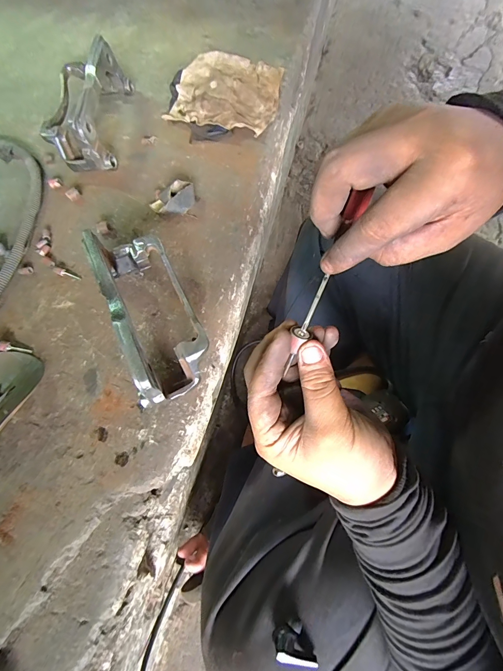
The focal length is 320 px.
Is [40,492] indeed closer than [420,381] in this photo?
Yes

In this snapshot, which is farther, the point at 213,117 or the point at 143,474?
the point at 213,117

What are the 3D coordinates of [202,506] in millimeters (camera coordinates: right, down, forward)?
(-76, 268, 501)

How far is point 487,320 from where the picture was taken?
0.339 meters

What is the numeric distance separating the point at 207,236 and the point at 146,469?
10.87 inches

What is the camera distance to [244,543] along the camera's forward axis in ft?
0.968

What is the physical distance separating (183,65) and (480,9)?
995 millimetres

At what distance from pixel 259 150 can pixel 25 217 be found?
328 mm

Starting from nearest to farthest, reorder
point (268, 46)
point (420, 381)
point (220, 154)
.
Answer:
1. point (420, 381)
2. point (220, 154)
3. point (268, 46)

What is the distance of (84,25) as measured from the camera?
1.916 ft

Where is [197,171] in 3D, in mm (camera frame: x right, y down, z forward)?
(-75, -231, 445)

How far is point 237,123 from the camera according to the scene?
0.449 metres

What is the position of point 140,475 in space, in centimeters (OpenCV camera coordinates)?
(-10.6, 13.4, 30.7)

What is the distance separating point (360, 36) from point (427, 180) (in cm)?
112.7

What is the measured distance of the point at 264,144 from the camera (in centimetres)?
45.4

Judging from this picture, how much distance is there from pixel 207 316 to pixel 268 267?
31.7cm

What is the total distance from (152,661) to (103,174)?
2.193 feet

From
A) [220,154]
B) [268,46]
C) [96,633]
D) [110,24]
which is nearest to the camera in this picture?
[96,633]

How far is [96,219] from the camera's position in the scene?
1.398 ft

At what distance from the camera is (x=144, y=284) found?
1.261 ft

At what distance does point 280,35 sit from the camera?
541 mm

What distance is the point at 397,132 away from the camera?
0.468ft
